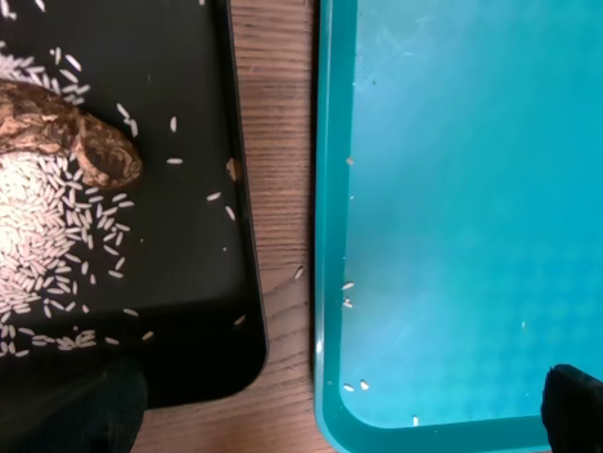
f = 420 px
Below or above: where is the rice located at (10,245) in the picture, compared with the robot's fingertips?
Above.
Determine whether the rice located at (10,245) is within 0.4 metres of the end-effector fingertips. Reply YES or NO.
YES.
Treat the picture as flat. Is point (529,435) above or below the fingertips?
Below.
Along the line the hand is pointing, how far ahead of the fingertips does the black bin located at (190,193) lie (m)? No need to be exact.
~0.11 metres.
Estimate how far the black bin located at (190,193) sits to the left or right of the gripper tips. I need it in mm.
Left by 69 millimetres.
